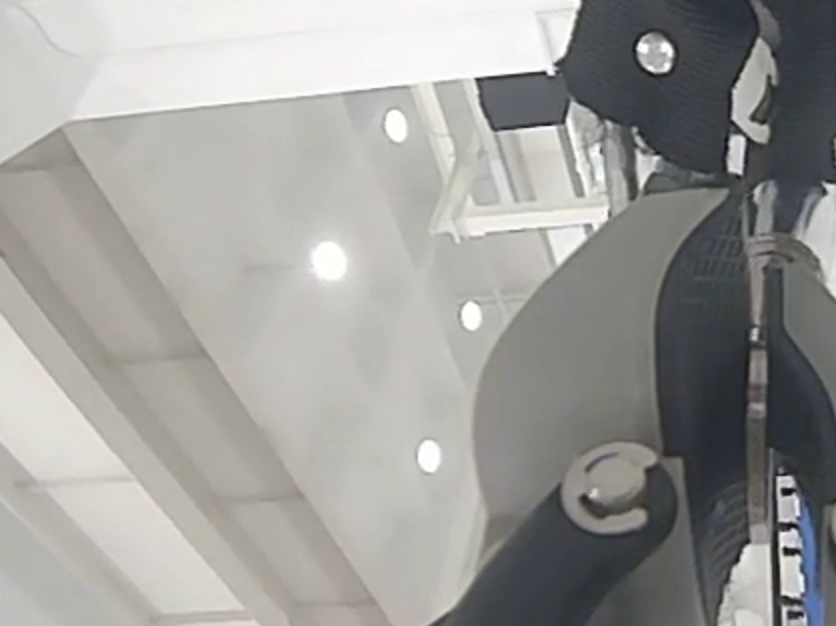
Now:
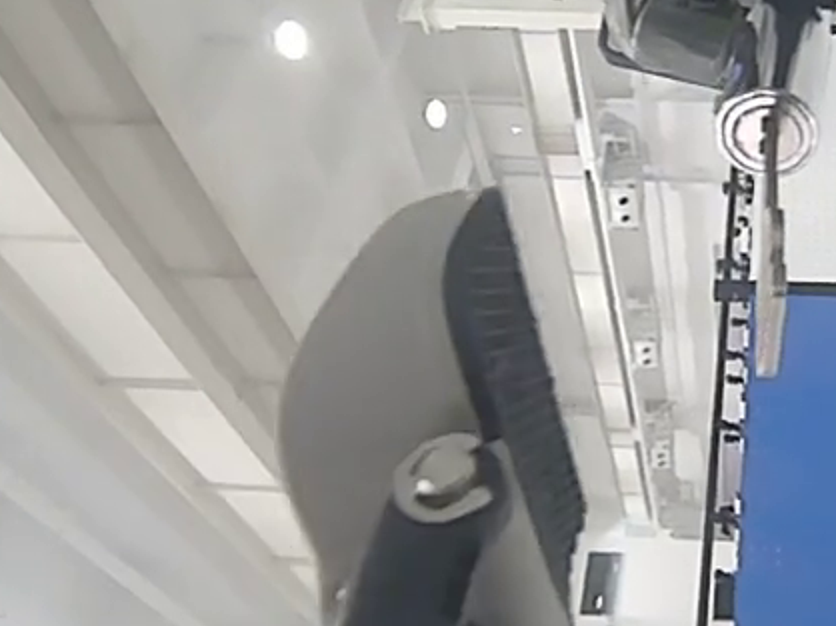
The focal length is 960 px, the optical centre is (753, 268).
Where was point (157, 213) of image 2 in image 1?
[204, 443]
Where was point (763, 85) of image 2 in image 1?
moved
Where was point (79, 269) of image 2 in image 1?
[130, 507]
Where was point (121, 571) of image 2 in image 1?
out of view
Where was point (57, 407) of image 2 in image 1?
out of view
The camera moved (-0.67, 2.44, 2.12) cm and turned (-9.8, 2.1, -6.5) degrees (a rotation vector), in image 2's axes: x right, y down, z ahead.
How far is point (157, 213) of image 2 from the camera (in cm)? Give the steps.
In image 1: (204, 443)
Lens distortion: too large to triangulate
Depth by eye ~ 499.2 cm
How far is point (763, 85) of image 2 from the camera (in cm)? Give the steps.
In image 1: it moved, so can't triangulate
Depth by eye ~ 17.4 cm
